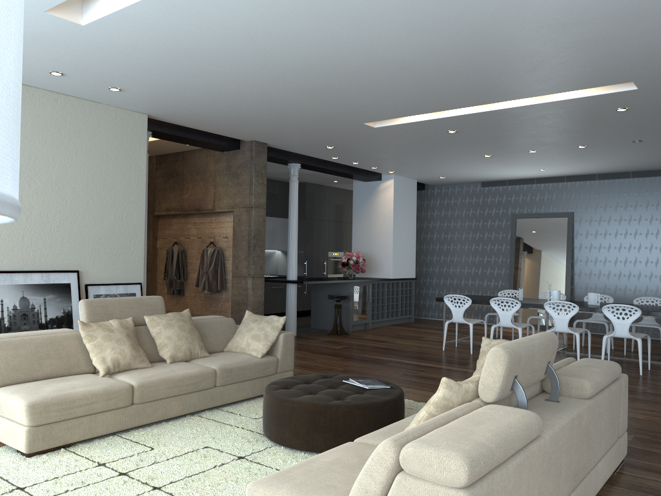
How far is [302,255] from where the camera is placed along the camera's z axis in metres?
12.7

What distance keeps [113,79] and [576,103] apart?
15.4ft

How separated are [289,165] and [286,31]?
5397 millimetres

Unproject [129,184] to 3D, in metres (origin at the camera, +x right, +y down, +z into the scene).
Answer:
(-2.34, -0.74, 6.66)

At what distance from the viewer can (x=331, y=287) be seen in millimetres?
10506

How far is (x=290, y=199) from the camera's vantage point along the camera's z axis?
964 centimetres

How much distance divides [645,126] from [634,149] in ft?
5.00

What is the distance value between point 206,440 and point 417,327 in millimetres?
7517

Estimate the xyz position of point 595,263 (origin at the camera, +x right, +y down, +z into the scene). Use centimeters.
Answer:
(496, 30, 1072)

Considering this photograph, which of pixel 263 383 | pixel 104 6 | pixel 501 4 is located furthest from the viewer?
pixel 263 383

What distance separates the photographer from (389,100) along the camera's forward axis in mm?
6042

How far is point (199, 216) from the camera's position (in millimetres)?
9117

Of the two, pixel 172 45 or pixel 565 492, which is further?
pixel 172 45

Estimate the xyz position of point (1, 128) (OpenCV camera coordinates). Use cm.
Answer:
(-28, -10, 49)

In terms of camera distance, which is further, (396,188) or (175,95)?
(396,188)

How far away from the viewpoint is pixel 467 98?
19.4 feet

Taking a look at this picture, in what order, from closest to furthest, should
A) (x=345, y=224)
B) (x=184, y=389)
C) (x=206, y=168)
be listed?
(x=184, y=389), (x=206, y=168), (x=345, y=224)

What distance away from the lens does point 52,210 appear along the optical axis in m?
5.95

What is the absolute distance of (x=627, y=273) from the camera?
10.4 meters

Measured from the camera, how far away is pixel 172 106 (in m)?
6.45

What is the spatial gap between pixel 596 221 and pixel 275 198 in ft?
21.2

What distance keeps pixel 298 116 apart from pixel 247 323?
262 cm

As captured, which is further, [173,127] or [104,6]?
[173,127]
